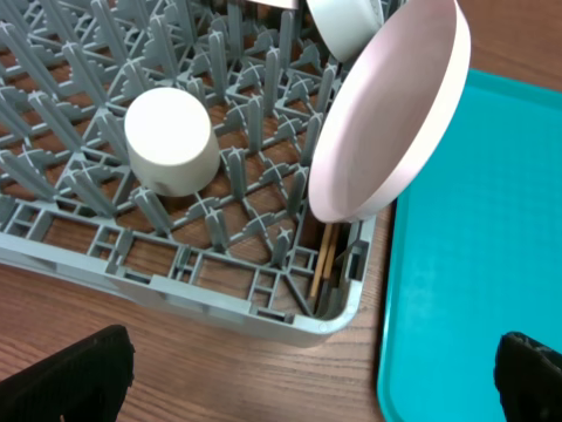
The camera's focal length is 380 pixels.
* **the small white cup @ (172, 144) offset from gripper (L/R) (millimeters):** left 98
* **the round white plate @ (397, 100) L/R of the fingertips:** right
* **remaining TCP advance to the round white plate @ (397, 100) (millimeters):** 243
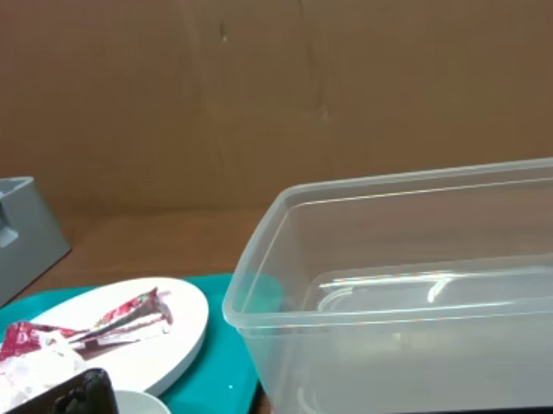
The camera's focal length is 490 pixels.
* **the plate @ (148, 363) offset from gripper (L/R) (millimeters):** left 159
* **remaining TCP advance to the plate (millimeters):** 231
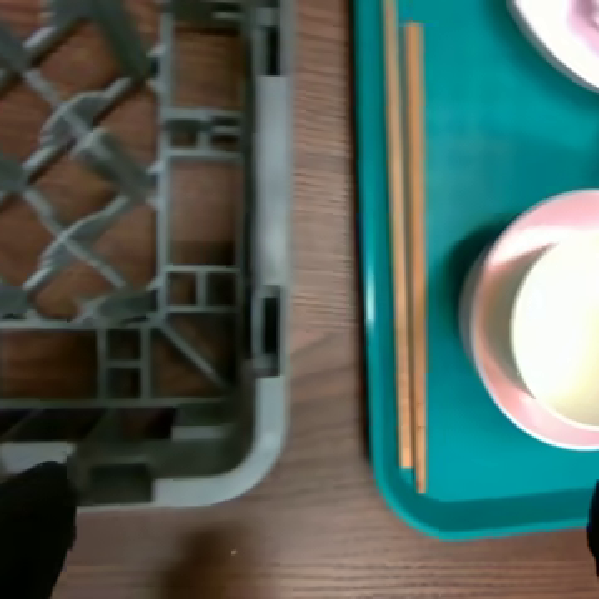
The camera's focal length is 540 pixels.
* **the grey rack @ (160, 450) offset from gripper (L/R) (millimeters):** left 62
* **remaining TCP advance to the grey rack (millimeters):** 80
